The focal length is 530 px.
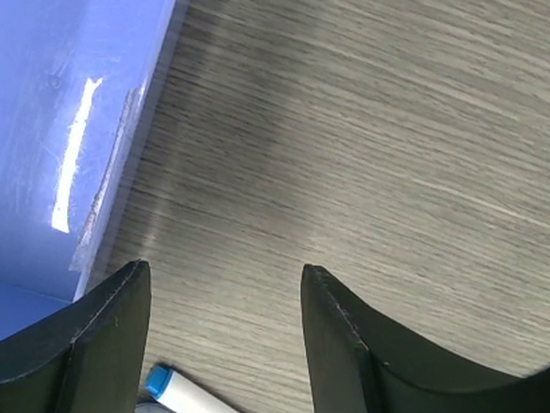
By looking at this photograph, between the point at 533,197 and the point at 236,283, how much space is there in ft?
0.377

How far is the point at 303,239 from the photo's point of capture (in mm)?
198

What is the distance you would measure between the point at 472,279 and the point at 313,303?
0.106m

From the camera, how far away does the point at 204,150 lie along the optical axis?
187 millimetres

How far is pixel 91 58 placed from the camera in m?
0.175

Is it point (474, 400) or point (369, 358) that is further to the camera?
point (369, 358)

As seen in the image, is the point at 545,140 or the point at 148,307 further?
the point at 545,140

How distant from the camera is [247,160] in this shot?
0.622 feet

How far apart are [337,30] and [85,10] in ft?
0.280

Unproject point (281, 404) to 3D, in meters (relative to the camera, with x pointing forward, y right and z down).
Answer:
(0.215, 0.002, 0.081)

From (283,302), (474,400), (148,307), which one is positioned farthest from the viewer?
(283,302)

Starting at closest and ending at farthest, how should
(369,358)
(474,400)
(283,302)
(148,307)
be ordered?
(474,400) → (369,358) → (148,307) → (283,302)

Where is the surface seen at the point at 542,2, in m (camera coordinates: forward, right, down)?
(0.184, 0.090, -0.069)

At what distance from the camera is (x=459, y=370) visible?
7.4 cm

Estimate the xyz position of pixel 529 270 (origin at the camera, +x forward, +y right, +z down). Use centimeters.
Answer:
(20.9, 9.7, 2.5)

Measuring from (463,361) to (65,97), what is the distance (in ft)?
0.506

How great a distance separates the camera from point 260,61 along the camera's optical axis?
0.595 ft

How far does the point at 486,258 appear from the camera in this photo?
0.206 m

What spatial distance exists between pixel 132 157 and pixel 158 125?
0.049ft

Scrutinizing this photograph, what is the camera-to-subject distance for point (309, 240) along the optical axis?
0.199 meters

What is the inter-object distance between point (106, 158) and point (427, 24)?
0.120m

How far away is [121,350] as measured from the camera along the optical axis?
4.34 inches

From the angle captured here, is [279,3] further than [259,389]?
No
